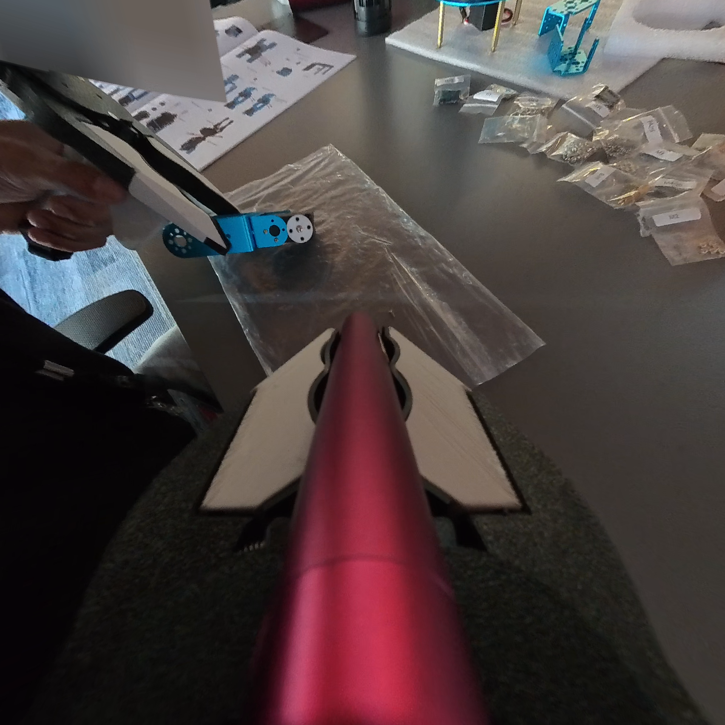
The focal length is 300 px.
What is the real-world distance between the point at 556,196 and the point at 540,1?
38.3 centimetres

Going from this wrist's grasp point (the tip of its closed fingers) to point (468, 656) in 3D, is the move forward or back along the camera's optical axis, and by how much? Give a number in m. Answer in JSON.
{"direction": "back", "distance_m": 0.111}

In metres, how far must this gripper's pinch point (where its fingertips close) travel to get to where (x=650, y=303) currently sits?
0.20

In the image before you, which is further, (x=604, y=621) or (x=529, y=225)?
(x=529, y=225)

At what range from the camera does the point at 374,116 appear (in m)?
0.35

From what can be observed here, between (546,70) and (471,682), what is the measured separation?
510 mm

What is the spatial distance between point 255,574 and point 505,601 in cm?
3.9

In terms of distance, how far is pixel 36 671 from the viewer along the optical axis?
135 mm

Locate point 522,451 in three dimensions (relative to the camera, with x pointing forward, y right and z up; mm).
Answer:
(75, 39, -22)

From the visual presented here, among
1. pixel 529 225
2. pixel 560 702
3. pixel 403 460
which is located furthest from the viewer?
pixel 529 225

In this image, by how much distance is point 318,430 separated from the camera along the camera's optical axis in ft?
0.23

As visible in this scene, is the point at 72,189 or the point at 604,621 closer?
the point at 604,621

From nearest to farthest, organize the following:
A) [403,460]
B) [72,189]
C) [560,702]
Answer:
[560,702] → [403,460] → [72,189]

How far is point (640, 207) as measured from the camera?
0.776ft

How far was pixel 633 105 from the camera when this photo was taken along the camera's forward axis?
0.30 meters

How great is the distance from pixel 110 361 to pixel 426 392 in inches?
12.15

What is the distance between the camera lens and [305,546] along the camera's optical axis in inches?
1.89

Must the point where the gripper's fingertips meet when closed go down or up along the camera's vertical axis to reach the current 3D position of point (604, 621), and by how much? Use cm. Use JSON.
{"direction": "down", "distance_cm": 5.5}

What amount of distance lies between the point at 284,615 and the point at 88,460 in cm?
22.2

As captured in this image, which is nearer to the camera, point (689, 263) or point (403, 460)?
point (403, 460)

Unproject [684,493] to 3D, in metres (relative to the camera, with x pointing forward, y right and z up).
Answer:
(0.158, 0.167, -0.068)

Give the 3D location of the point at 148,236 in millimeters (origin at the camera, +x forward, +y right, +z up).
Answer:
(221, -156, 91)

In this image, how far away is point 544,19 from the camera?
0.36m

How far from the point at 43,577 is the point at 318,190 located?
34.2 cm

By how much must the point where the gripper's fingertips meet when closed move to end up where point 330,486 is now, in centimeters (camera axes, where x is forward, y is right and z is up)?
(-9.8, -0.5, -3.7)

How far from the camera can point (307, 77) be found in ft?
1.37

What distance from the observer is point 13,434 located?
0.539ft
